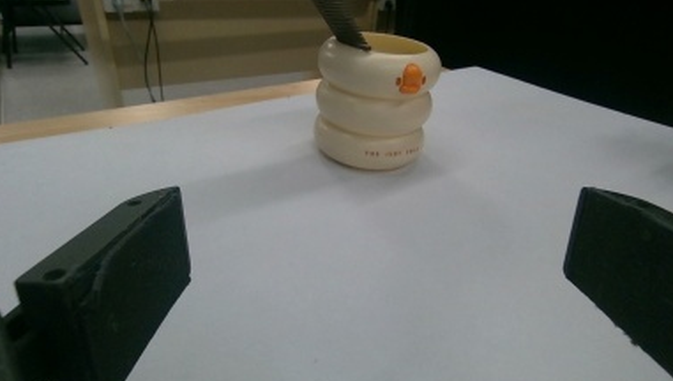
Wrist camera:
the cup @ (373, 101) distance to camera (inches) = 12.0
front-most of the spot at (514, 214), the spot at (596, 152) = spot at (514, 214)
real distance the spot at (216, 115) to the cup @ (373, 101) (inches) = 7.8
distance from camera to the spot at (348, 254) (inches) = 9.9
distance from camera to the spot at (543, 43) (inches) = 47.6
the spot at (329, 304) observed depth (inches) = 8.5
closest to lens, the spot at (216, 115) or the spot at (546, 235) = spot at (546, 235)
